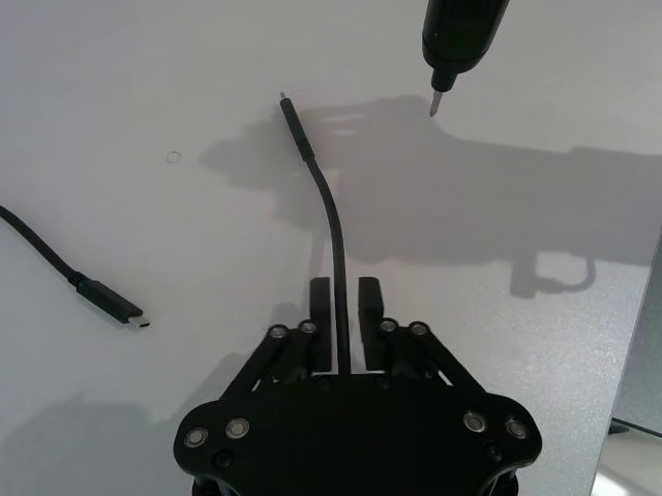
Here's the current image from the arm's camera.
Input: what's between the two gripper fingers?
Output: a black cable is between the gripper fingers.
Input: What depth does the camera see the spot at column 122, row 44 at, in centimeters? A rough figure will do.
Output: roughly 25 cm
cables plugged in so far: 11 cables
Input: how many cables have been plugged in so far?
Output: 11 cables
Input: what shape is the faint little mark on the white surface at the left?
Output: a small ring
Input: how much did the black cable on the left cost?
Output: can't tell from the photo
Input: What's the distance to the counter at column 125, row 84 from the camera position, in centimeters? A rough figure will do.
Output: roughly 24 cm
